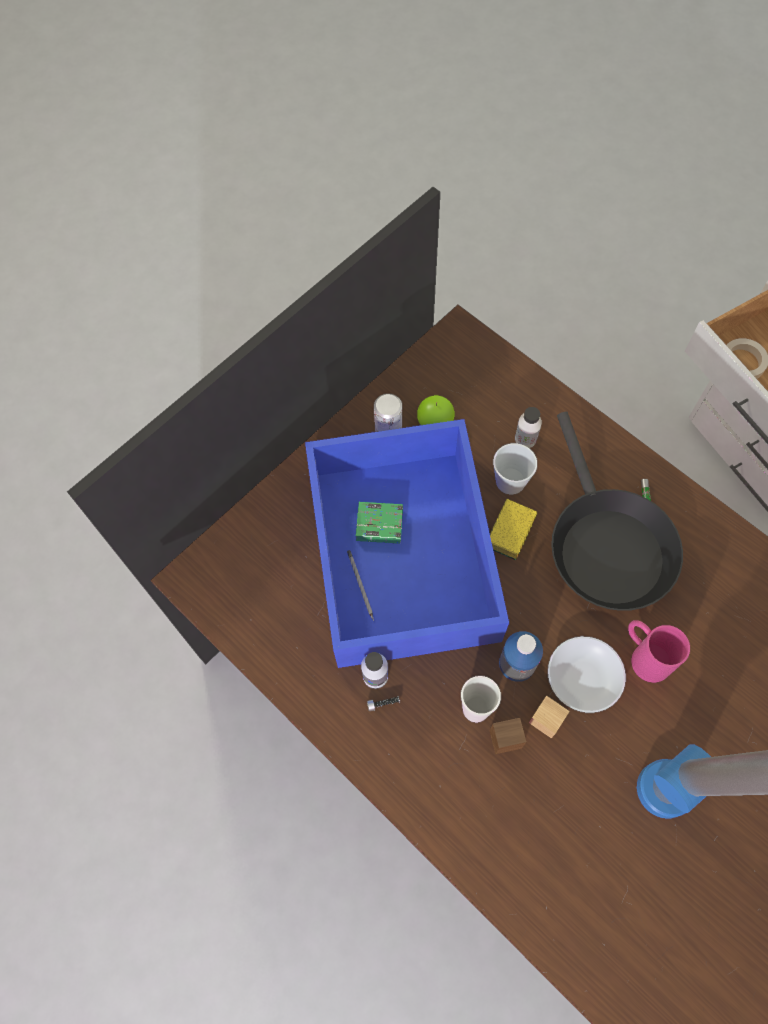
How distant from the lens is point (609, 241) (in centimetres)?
301.1

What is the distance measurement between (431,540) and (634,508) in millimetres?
391

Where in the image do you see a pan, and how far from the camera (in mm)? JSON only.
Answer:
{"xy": [614, 542], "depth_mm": 1704}

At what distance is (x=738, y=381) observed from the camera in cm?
204.4

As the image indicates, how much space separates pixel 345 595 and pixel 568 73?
2.545m

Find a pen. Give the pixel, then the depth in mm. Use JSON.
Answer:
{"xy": [360, 584], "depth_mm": 1673}

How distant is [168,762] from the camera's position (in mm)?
2347

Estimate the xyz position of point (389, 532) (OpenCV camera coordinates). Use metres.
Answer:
(0.010, 0.038, 1.692)

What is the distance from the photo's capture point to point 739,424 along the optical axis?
2501 mm

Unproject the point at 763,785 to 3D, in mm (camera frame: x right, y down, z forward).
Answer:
(467, 337, 1110)

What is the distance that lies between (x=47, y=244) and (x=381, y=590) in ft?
6.793

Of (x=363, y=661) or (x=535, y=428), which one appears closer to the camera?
(x=363, y=661)

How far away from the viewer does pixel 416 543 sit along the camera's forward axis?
1.712 metres

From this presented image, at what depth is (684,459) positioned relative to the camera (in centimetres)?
267.6

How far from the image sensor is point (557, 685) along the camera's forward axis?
158.6cm

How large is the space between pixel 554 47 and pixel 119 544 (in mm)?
2736

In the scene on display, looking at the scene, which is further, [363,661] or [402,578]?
[402,578]

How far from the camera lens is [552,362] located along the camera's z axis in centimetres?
282.2

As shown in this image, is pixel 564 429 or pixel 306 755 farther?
pixel 306 755
